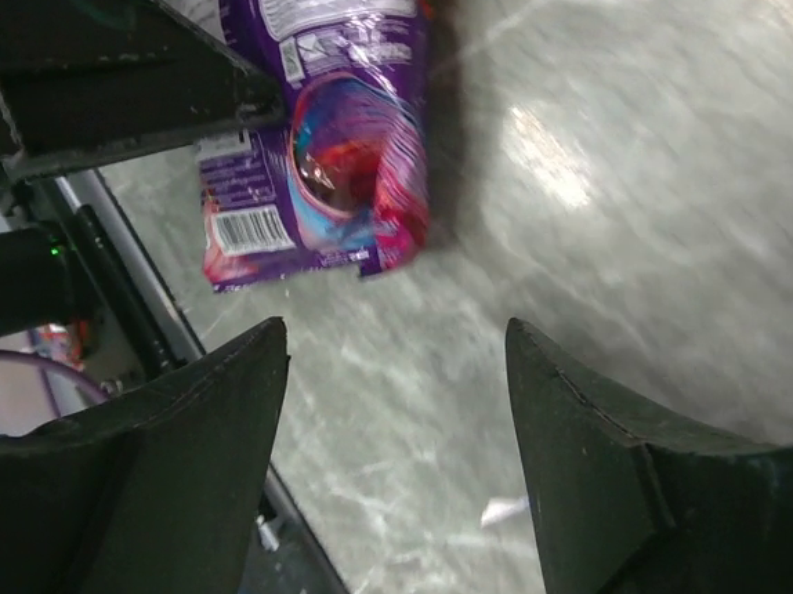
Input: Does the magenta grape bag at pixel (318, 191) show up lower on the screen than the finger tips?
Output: no
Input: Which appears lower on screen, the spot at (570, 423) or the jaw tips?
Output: the spot at (570, 423)
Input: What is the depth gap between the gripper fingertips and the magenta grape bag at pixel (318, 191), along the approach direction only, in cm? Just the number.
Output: 5.4
